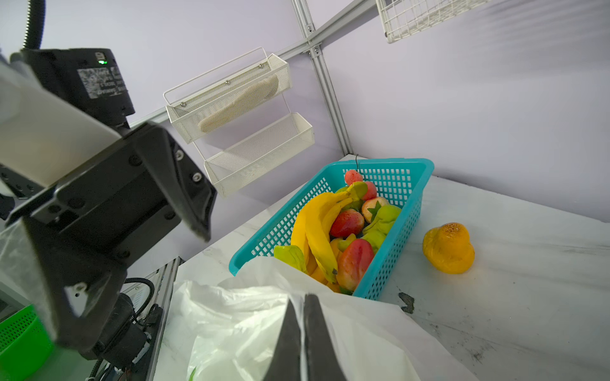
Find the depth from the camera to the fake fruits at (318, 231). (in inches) approx. 14.4 in
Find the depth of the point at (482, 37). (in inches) approx. 13.0 in
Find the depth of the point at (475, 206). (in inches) approx. 15.7 in
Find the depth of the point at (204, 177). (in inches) approx. 6.6 in
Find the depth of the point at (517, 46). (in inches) approx. 11.9 in
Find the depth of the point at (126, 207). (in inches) approx. 6.2 in
